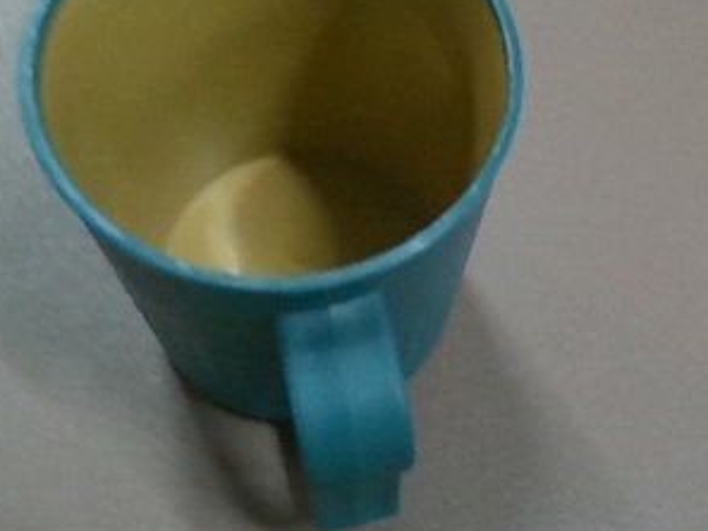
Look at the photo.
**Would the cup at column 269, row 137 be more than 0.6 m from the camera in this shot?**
no

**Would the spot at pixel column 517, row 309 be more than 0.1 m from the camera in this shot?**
yes

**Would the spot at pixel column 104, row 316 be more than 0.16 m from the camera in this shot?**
yes

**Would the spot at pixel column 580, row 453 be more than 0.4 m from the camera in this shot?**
no

